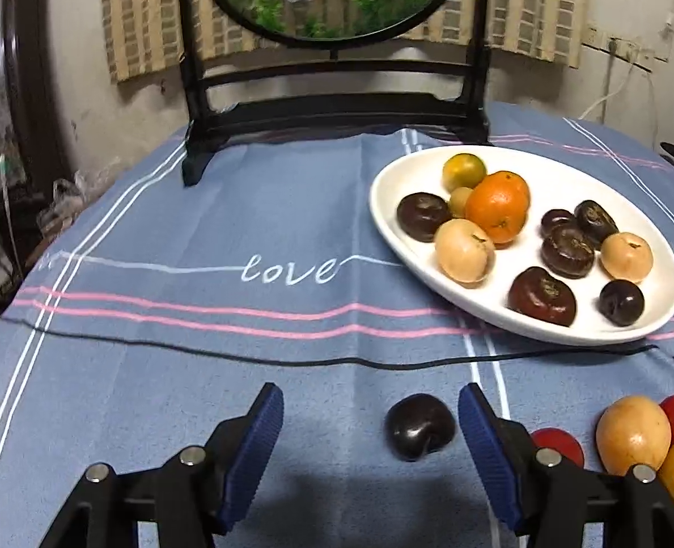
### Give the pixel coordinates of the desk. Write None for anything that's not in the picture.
x=142, y=392

